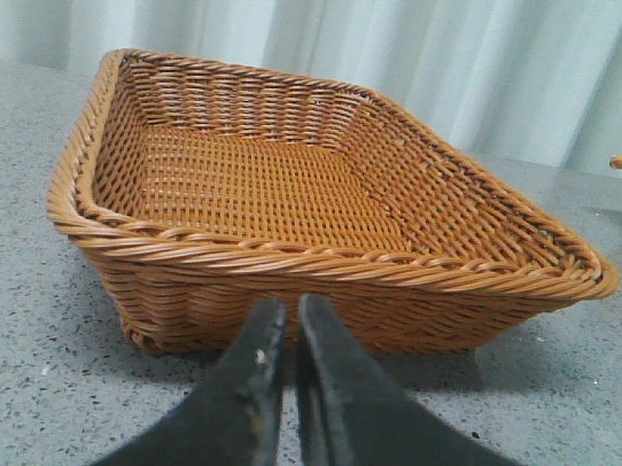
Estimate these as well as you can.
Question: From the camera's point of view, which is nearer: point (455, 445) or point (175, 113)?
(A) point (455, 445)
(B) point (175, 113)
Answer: A

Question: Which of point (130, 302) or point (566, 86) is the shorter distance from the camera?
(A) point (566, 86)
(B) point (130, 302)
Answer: B

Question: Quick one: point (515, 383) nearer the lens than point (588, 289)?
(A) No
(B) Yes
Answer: A

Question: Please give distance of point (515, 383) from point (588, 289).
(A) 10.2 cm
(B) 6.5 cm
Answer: B

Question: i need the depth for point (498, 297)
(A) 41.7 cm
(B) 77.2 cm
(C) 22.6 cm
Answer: C

